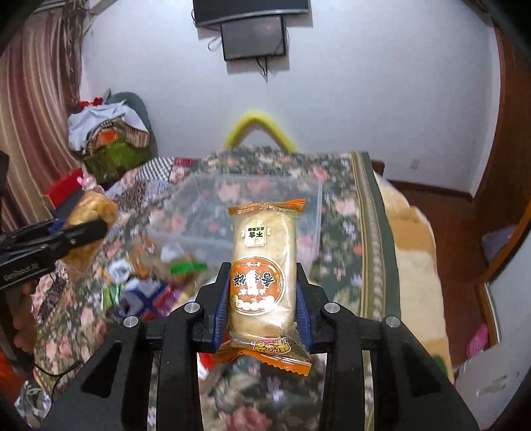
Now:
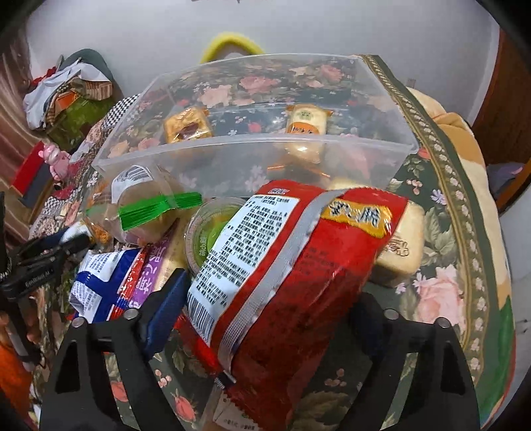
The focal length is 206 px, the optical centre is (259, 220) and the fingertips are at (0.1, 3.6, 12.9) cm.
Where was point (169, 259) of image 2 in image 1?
[185, 293]
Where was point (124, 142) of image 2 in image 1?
[163, 213]
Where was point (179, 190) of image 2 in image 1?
[195, 259]
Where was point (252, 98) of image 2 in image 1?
[252, 199]
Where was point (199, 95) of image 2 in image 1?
[217, 190]
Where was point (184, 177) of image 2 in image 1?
[199, 252]
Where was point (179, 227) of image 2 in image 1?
[193, 278]
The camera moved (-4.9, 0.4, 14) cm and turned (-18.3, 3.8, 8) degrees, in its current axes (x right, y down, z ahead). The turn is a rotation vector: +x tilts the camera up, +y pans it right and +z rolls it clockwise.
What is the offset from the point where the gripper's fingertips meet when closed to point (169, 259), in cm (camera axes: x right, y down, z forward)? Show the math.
In image 1: (185, 293)
Lens distortion: too large to triangulate
Depth: about 13.2 cm
Right of the camera: about -6.3 cm
Down from the camera: about 2.7 cm
From the fingertips = (right, down, depth) - fingertips = (-6.3, 2.7, 13.2) - (0.1, 3.6, 12.9) = (-6.4, -0.9, 0.3) cm
If I closed now, would that point be between the fingertips? no
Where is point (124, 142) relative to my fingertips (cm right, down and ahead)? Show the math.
In image 1: (163, 213)
Lens distortion: too large to triangulate
Depth: about 16.2 cm
Right of the camera: about -13.4 cm
Down from the camera: about -7.7 cm
From the fingertips = (right, down, depth) - fingertips = (-13.4, -7.7, 16.2) - (0.1, 3.6, 12.9) = (-13.5, -11.3, 3.3) cm
If I closed now, would that point be between the fingertips? no
